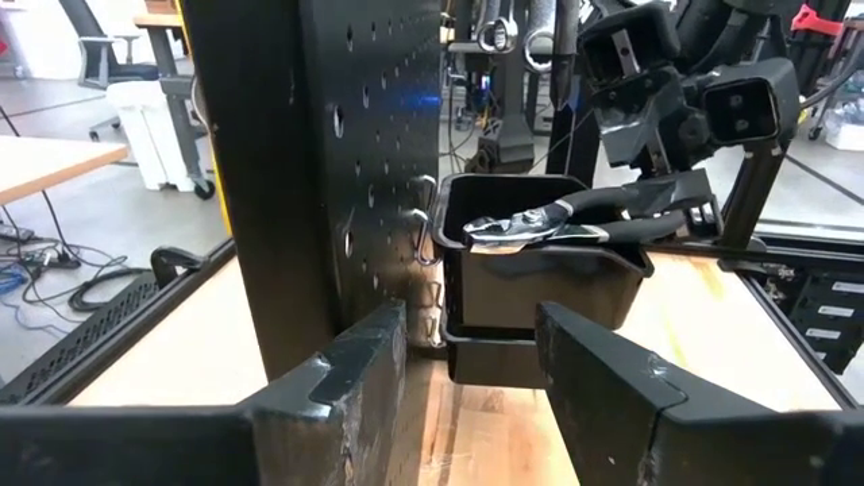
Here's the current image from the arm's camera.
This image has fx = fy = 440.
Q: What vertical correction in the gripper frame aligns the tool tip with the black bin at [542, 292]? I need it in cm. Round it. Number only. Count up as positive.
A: -5
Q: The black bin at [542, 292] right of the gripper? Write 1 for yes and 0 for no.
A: 1
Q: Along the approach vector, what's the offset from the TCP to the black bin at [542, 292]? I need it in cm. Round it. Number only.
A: 12
